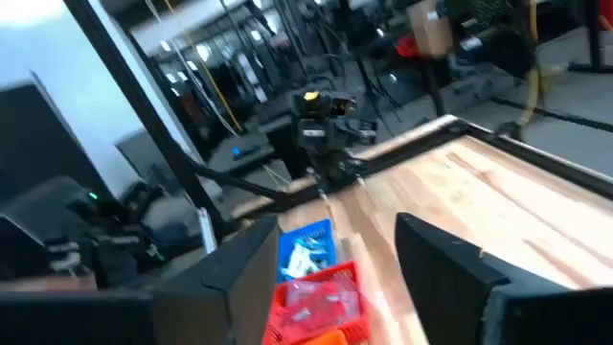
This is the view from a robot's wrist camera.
fingertip centering move for the red basket at pixel <356, 331> (cm):
4.6 right and 27.8 down
the red basket at pixel <356, 331> offset from fingertips along pointing direction (cm):
20.9
